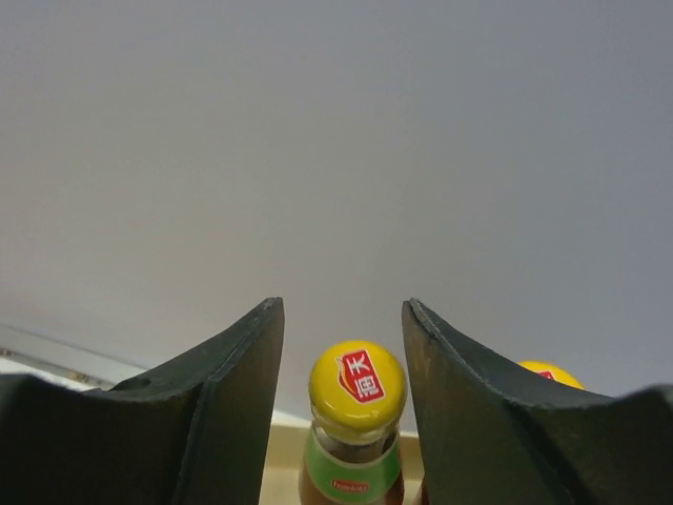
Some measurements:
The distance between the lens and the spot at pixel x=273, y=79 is 193mm.
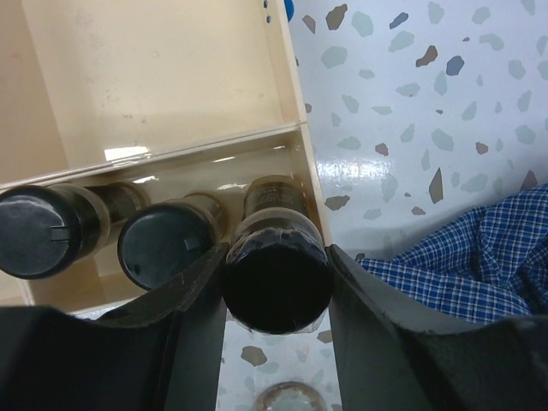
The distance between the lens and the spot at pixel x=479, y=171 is 262mm.
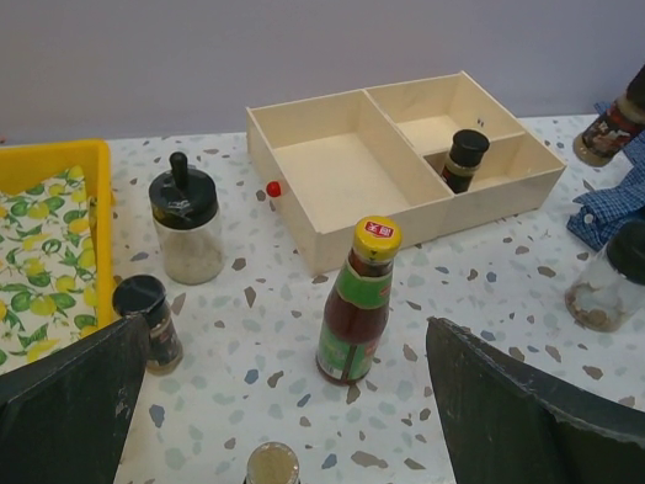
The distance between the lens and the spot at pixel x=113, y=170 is 615mm.
